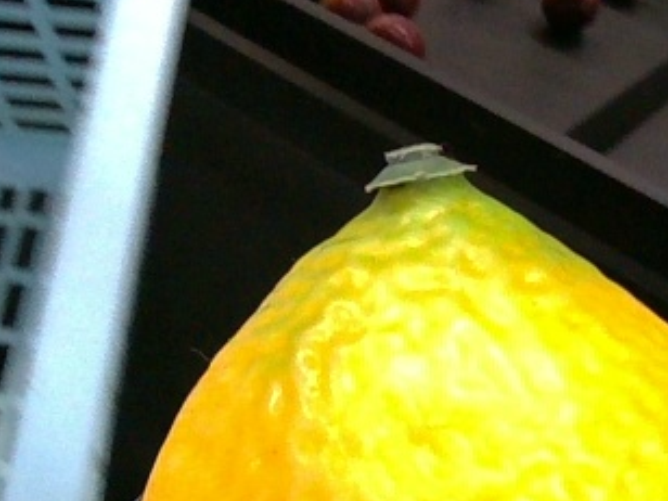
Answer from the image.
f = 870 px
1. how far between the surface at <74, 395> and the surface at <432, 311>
~130 millimeters.
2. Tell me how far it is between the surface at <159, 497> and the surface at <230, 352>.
~13 millimeters.
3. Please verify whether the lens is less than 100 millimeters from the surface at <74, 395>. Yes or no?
No.
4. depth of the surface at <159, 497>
~71 millimeters.
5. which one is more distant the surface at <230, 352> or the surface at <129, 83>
The surface at <129, 83>.
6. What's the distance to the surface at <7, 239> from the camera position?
~392 millimeters.
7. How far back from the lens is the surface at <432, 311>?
~67 millimeters.
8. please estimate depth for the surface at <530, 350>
~65 millimeters.
